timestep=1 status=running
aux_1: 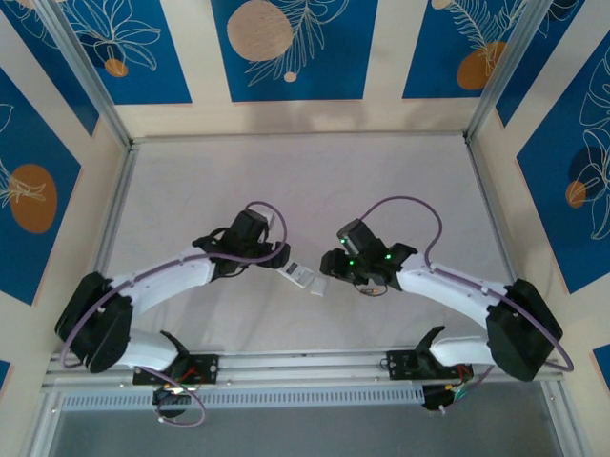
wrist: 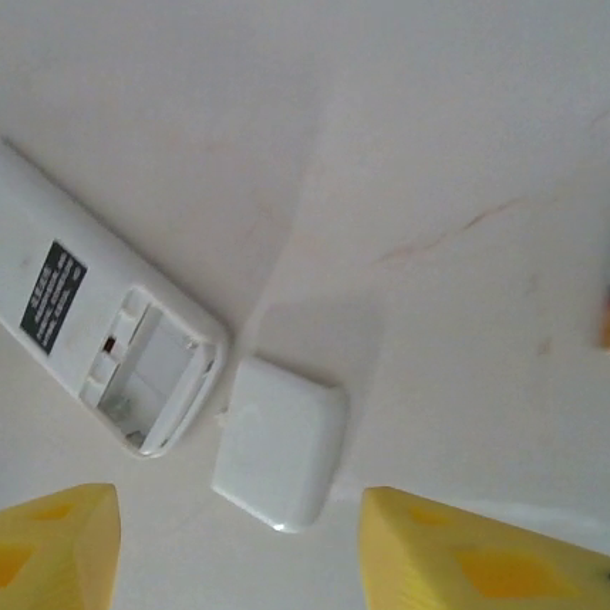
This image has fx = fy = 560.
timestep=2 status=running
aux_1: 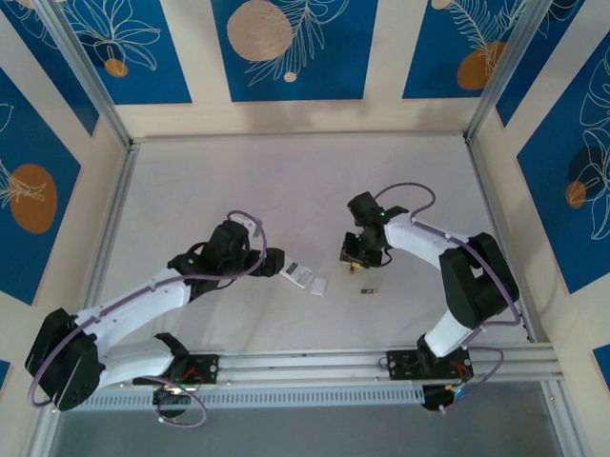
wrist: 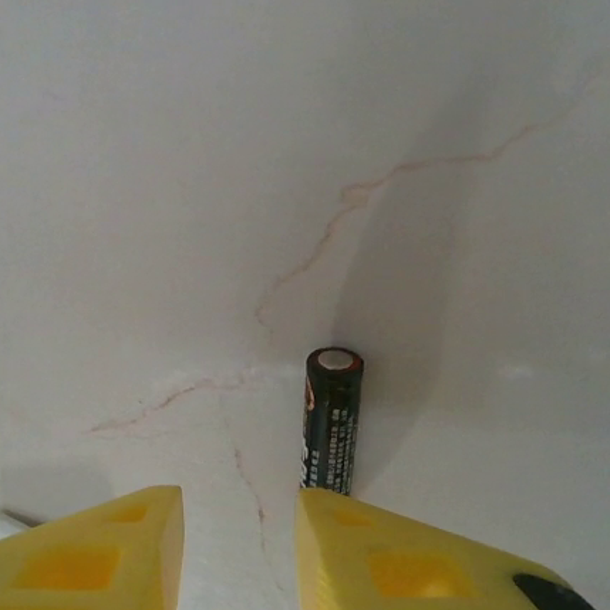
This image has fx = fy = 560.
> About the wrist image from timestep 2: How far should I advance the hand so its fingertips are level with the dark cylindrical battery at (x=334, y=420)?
1.2 centimeters.
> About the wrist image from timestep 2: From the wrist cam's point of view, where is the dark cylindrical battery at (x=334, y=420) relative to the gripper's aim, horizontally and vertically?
Right 1.7 centimeters, up 1.0 centimeters.
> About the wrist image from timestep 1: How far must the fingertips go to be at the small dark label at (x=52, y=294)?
11.8 centimeters.
